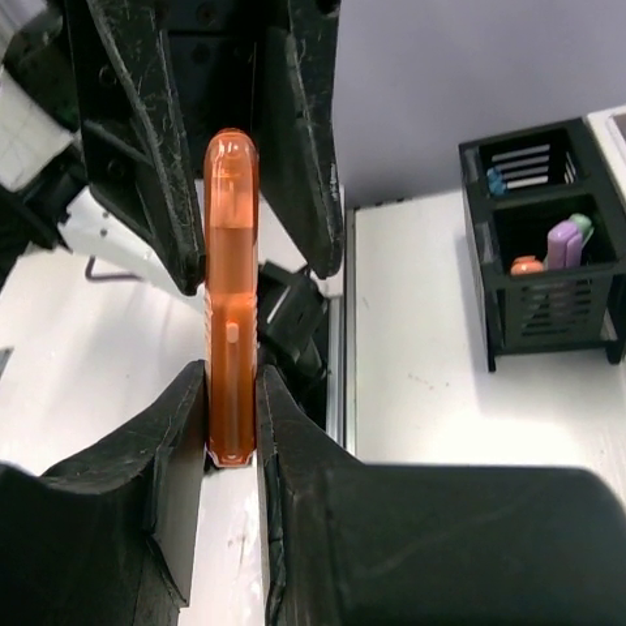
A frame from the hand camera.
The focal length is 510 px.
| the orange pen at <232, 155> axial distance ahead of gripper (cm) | 2.3 |
